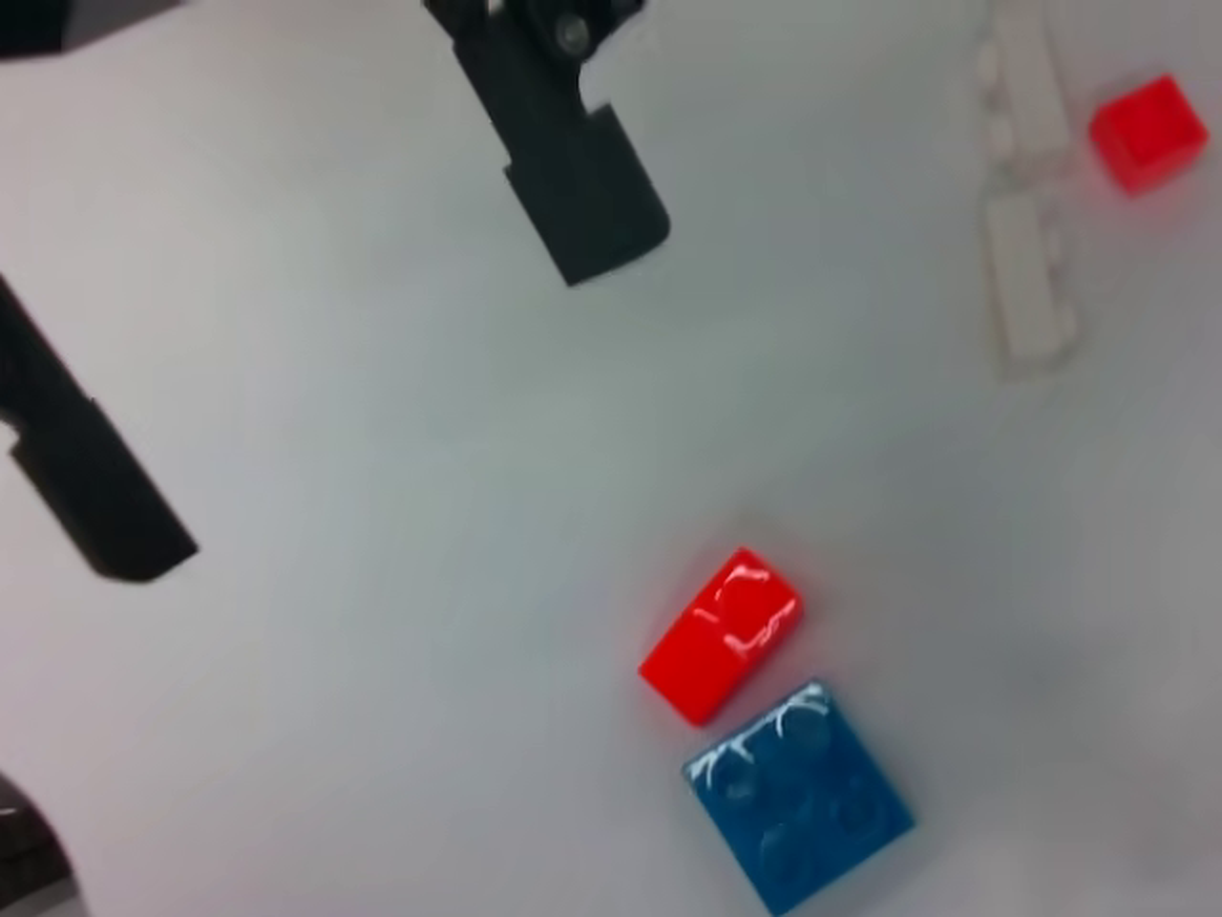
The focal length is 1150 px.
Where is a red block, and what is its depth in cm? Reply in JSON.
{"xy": [722, 633], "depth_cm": 21.3}
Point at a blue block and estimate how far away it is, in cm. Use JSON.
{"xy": [800, 801], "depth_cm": 21.0}
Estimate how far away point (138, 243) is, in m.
0.26
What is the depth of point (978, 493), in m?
0.23
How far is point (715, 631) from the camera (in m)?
0.21
